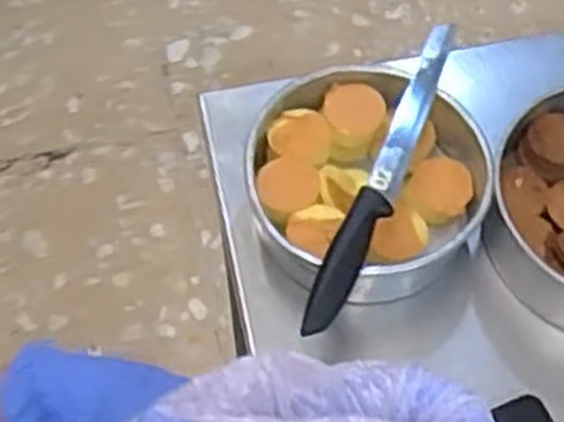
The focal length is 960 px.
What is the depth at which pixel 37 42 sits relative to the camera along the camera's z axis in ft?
5.900

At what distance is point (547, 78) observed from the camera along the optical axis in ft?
2.921

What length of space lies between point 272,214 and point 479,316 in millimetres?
187

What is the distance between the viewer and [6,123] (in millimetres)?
1705

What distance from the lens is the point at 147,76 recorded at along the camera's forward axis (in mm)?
1762

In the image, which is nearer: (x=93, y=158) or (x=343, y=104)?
(x=343, y=104)

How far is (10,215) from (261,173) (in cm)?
98.0

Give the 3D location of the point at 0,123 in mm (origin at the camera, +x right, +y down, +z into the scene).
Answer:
(-495, -155, 1704)

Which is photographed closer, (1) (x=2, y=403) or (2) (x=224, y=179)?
(1) (x=2, y=403)

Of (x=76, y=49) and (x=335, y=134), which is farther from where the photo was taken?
(x=76, y=49)

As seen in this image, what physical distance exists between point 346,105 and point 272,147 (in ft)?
0.244

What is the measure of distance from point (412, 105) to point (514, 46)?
174mm

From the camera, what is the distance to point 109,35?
5.963 ft

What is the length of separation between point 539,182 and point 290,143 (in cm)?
21.0

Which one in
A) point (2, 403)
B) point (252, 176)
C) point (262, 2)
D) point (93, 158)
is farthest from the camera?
point (262, 2)

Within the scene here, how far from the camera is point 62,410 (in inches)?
13.05

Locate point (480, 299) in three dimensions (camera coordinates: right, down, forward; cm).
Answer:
(16.2, 7.2, 77.6)

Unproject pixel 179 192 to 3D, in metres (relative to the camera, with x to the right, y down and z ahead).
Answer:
(-0.174, -0.032, 1.645)

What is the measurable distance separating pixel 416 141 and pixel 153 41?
1.112 meters

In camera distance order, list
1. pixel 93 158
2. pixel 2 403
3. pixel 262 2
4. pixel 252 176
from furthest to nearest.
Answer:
pixel 262 2
pixel 93 158
pixel 252 176
pixel 2 403

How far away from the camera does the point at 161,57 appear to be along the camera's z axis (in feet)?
5.857

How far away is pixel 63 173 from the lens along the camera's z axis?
166.9 centimetres

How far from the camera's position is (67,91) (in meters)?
1.739
